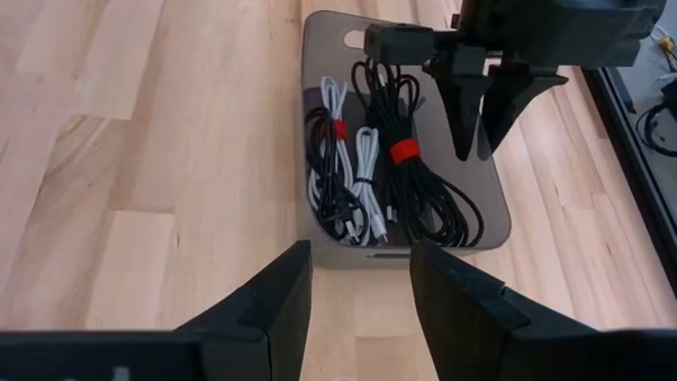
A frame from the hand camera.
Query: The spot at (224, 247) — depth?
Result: Somewhere near 26.8 centimeters.
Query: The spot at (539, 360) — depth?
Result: Somewhere near 5.2 centimeters.
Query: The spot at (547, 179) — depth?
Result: Somewhere near 39.2 centimeters.
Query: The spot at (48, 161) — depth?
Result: Somewhere near 25.9 centimeters.
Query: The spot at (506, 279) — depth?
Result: Somewhere near 32.4 centimeters.
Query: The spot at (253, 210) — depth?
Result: Somewhere near 28.6 centimeters.
